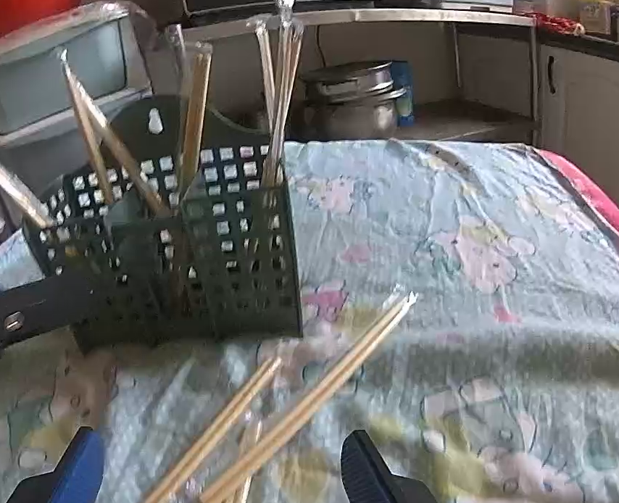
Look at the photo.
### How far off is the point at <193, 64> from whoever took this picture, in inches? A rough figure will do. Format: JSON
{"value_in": 11}

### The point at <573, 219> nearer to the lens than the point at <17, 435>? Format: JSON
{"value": false}

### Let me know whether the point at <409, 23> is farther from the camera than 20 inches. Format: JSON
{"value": true}

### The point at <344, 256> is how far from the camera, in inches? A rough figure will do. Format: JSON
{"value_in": 15}

